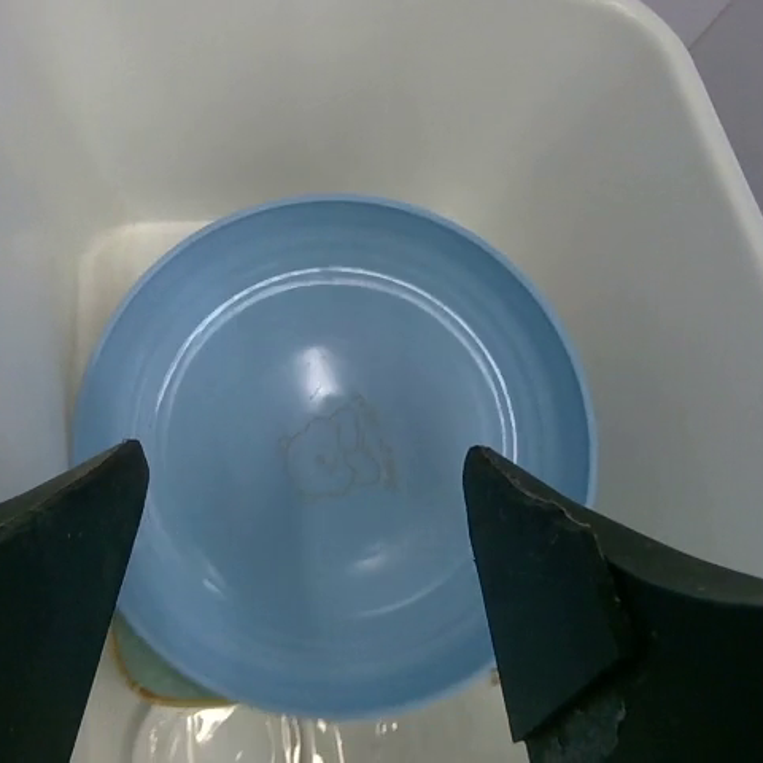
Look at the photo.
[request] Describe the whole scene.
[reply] The view looks down into a whitish plastic bin holding a round blue plate with a faint worn drawing near its middle. Part of a green item with a brown edge and something clear and shiny show beneath and beside the plate. Two dark gripper fingers come in from the lower left and lower right.
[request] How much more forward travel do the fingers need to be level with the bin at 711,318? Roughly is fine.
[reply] 10 cm
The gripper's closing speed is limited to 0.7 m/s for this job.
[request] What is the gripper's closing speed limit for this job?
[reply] The closing speed limit is 0.7 m/s.
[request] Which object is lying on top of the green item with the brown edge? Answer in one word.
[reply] Plate
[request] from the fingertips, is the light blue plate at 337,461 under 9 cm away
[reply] nope
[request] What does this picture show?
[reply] A round blue plate lies in a white plastic bin, with two dark gripper fingers reaching in from the sides.
